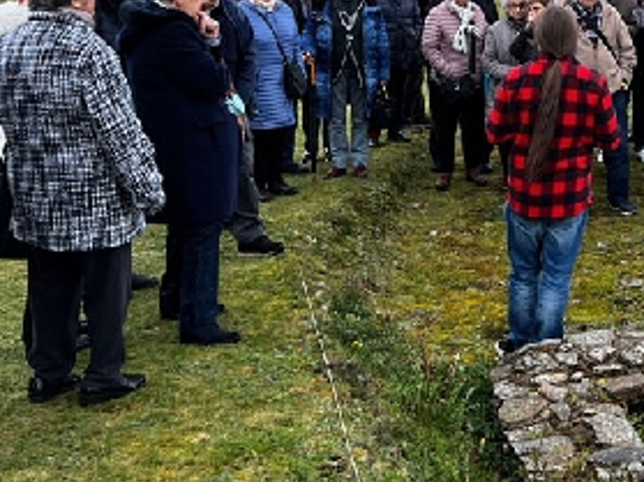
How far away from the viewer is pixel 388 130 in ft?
36.1

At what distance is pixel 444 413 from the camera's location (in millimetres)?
5621

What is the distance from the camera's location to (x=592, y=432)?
16.8 ft

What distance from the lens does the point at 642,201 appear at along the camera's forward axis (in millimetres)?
9453

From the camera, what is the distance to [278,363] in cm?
576

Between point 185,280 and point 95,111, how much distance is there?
4.70 feet

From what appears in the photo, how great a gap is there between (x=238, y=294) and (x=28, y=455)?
2.16 meters

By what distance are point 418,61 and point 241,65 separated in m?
3.55

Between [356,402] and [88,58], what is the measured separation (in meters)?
2.09

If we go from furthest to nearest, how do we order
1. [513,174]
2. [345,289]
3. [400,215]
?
[400,215] > [345,289] > [513,174]

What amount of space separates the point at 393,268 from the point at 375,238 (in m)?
0.56

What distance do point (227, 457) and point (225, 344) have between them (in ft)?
4.45

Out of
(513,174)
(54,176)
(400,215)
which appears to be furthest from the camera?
(400,215)

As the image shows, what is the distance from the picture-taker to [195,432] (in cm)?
502

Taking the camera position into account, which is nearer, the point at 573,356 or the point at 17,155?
the point at 17,155

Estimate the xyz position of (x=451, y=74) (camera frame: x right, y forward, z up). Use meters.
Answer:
(1.14, 9.26, 1.47)

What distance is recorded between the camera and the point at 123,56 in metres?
5.79

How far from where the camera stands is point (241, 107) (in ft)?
21.1

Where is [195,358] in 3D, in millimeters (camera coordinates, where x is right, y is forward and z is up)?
(-662, 5889, -620)

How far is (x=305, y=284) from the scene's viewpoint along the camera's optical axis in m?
6.90

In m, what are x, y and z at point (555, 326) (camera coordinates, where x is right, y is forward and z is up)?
(1.34, 6.06, -0.50)

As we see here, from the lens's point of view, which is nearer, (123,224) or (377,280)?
(123,224)

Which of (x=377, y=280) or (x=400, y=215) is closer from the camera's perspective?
(x=377, y=280)
